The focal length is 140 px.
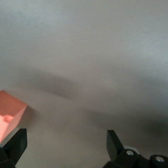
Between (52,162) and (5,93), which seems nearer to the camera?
(5,93)

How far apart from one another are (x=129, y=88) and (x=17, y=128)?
0.809 feet

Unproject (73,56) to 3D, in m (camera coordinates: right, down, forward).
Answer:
(-0.019, -0.049, 0.237)

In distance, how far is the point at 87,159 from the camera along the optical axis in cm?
30.4

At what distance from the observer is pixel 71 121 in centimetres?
27.6

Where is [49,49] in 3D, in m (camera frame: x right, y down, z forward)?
(-0.060, -0.060, 0.235)

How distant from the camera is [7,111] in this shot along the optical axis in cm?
22.5

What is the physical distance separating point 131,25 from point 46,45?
14.3cm

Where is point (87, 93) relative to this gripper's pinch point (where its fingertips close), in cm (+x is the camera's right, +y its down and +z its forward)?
(2.7, -4.6, 9.4)

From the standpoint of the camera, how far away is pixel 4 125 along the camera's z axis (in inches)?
8.35

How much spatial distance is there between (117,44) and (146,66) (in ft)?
0.211

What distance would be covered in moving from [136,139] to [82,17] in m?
0.254

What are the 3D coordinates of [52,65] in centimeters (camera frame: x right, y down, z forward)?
(-5.7, -3.3, 24.3)

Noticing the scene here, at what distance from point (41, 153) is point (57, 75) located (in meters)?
0.190

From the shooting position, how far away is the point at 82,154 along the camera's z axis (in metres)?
0.301

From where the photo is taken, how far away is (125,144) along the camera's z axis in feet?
0.945

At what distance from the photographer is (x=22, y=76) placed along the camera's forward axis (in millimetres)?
251

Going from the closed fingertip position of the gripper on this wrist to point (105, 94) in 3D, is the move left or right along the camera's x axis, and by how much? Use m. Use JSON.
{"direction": "right", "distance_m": 0.060}

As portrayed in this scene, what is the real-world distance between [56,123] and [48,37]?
170 millimetres

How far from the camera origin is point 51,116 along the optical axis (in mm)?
274

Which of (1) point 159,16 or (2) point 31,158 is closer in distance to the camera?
(1) point 159,16

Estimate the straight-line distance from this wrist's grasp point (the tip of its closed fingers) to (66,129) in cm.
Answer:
12.5

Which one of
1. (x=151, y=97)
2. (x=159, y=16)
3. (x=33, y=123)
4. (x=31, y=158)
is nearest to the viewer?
(x=159, y=16)

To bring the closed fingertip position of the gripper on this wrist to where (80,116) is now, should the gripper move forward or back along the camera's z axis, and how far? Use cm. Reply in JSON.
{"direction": "forward", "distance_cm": 10.9}

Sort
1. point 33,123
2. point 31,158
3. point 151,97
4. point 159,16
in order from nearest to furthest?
point 159,16 < point 151,97 < point 33,123 < point 31,158

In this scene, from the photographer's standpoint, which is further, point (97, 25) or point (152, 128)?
point (152, 128)

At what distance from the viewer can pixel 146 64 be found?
0.778 feet
